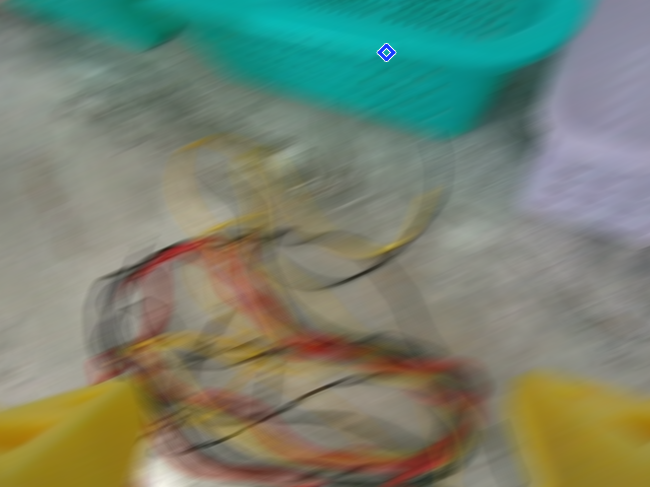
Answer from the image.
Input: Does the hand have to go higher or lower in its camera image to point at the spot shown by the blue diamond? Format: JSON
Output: {"value": "up"}
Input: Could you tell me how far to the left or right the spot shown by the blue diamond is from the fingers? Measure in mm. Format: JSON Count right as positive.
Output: {"right_mm": 23}
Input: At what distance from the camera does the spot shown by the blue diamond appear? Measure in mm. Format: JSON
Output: {"value_mm": 157}
